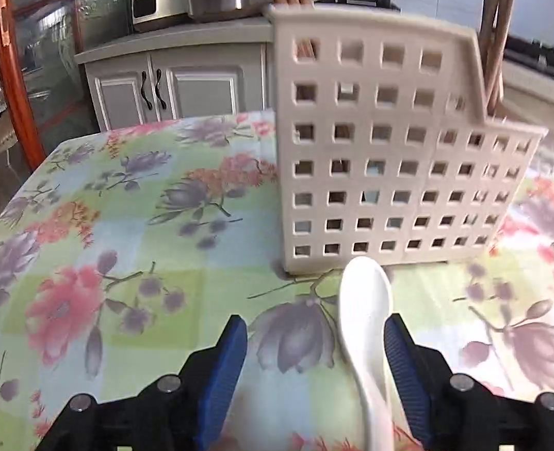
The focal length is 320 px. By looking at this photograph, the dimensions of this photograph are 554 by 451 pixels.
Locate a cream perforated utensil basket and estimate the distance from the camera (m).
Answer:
(395, 152), 0.136 m

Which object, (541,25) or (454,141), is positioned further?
(541,25)

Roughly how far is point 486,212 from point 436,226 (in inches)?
1.35

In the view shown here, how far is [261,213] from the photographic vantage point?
0.243 meters

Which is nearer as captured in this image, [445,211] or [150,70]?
[445,211]

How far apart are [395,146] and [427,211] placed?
0.047m

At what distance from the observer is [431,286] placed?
18.1 centimetres

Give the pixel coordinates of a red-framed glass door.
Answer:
[8,33]

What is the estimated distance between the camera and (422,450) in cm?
10.8

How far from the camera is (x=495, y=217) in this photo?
164 mm

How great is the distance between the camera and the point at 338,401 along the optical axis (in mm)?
133

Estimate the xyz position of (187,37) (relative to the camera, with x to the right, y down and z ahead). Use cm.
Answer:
(-23.9, -47.4, 68.4)

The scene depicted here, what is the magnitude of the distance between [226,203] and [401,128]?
16.0 centimetres

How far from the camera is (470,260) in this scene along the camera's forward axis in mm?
195

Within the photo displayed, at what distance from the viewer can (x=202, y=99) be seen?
0.812 metres

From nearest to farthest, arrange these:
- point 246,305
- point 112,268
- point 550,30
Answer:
point 246,305, point 112,268, point 550,30

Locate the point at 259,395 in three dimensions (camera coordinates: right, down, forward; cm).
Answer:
(-1.0, 8.2, 13.8)

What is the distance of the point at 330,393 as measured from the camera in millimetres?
137

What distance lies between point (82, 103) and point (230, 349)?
146.9 centimetres

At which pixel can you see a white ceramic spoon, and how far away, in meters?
(369, 348), 0.147 meters

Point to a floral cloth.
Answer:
(85, 297)
